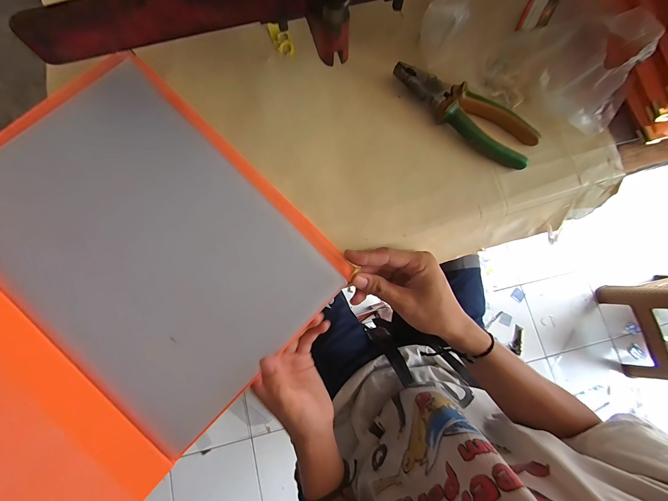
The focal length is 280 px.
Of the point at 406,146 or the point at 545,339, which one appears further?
the point at 545,339

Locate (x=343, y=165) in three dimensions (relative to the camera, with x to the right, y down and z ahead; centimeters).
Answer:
(1.0, -9.2, 30.4)

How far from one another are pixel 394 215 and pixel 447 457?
0.767ft

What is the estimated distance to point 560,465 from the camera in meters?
0.229

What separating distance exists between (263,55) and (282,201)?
0.187 meters

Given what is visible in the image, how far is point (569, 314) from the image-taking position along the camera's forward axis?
119.7cm

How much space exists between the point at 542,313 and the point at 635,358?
0.443 metres

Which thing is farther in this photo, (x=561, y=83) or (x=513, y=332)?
(x=513, y=332)

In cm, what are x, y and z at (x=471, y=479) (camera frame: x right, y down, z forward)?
(10.9, 18.1, 22.3)

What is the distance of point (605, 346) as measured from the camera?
4.038 ft

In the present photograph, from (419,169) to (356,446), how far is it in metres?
0.383

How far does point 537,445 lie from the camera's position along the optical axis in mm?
262

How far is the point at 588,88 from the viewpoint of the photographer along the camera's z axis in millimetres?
281

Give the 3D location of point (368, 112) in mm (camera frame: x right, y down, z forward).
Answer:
(39, -156, 319)

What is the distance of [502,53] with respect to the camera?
0.314 m

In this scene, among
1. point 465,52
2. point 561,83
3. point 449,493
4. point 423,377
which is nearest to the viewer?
point 449,493

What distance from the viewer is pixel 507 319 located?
45.49 inches

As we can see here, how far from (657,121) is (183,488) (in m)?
1.507

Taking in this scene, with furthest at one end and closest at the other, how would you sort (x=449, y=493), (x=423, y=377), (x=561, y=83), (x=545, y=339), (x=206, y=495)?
1. (x=545, y=339)
2. (x=206, y=495)
3. (x=423, y=377)
4. (x=561, y=83)
5. (x=449, y=493)

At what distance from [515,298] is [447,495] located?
45.72 inches

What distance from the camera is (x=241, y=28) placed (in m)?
0.331

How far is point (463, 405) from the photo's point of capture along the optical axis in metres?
0.386
